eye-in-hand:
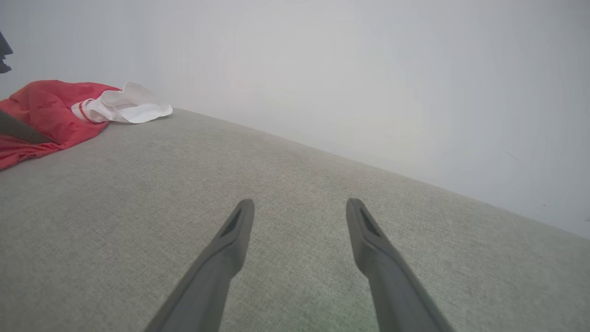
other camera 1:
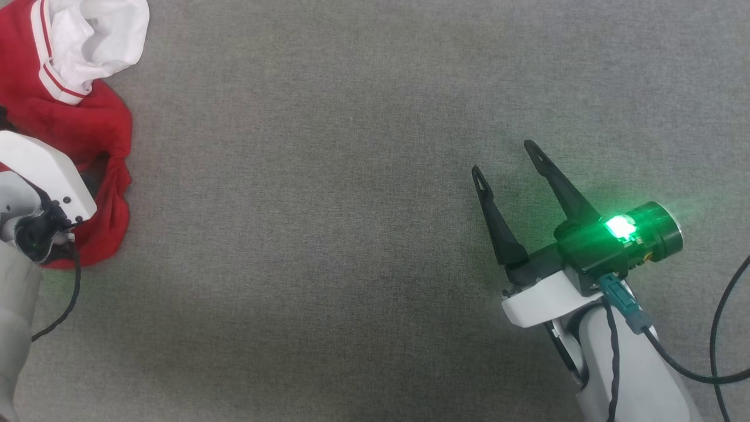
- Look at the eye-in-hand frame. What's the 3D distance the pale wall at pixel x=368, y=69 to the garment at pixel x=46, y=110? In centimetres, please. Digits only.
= 50.3
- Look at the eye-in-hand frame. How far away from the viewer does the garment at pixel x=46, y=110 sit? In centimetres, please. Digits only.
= 28.7
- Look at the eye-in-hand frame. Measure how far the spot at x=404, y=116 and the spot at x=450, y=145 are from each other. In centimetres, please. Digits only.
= 9.6
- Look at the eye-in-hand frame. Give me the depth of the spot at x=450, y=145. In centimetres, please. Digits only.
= 41.5
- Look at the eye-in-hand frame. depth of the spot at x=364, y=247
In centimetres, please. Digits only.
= 8.1
